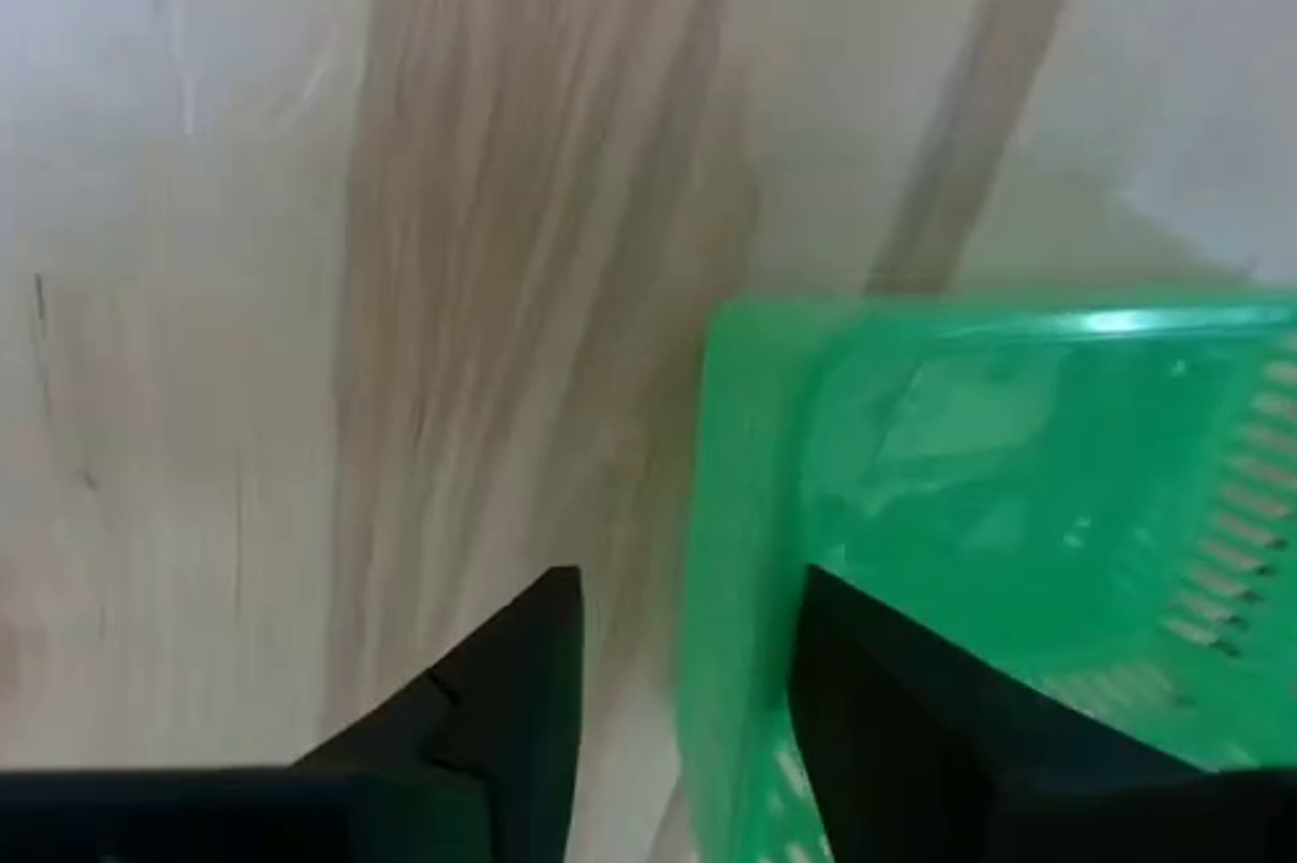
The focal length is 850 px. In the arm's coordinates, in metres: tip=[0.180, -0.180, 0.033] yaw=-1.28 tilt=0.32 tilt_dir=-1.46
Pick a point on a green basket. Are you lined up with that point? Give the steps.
Green basket: pixel (1111, 484)
Spot straight below the gripper: (583, 472)
Error right in the picture ≈ 0.112 m
Error up in the picture ≈ -0.014 m
Picture right, in the arm's axes = (cos(yaw), sin(yaw)) = (cos(-1.28), sin(-1.28)) = (0.287, -0.958)
Picture up, in the arm's axes = (-sin(yaw), cos(yaw)) = (0.958, 0.287)
Move = error right * picture right + error up * picture up = 0.112 * (0.287, -0.958) + (-0.014) * (0.958, 0.287) = (0.019, -0.111) m
New position = tip + move = (0.180, -0.180) + (0.019, -0.111) = (0.199, -0.291) m
Distance to move = sqrt(0.019^2 + (-0.111)^2) = 0.113 m
Lined up (within 0.02 m)? 0.113 >= 0.02, so no
